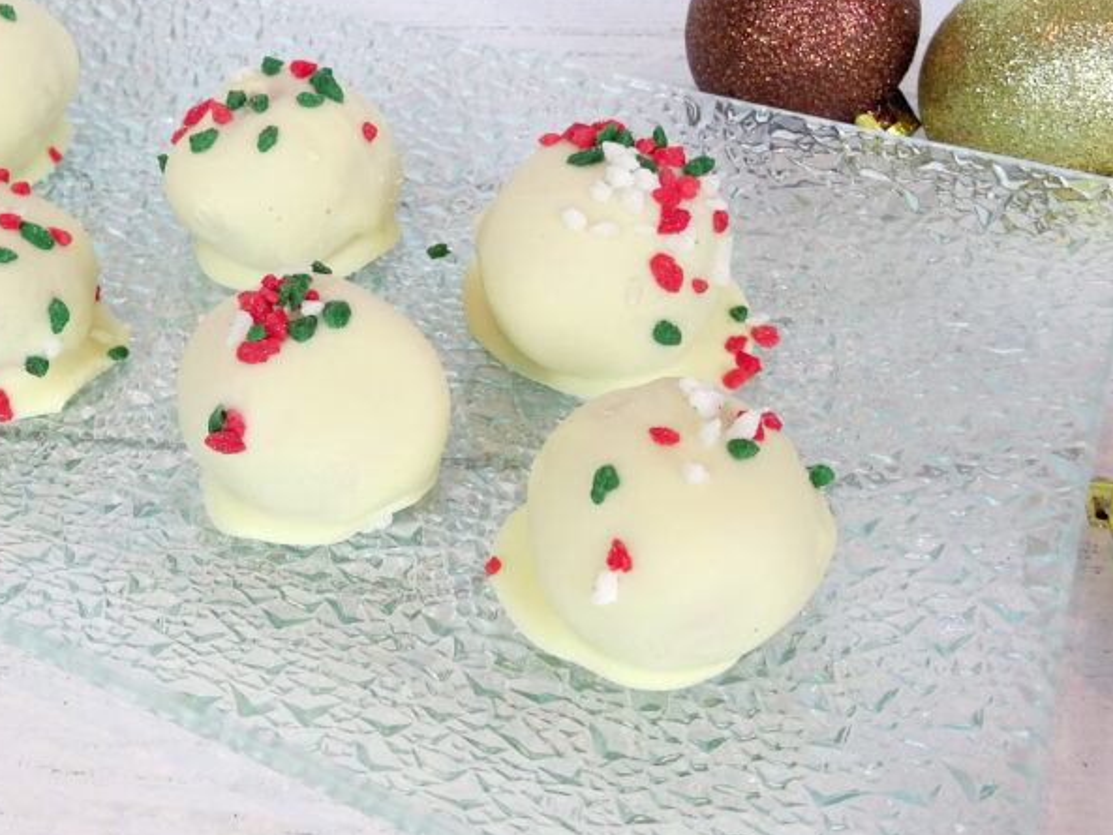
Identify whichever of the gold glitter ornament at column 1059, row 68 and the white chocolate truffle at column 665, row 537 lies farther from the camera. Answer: the gold glitter ornament
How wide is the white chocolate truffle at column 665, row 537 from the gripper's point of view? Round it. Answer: roughly 3 cm
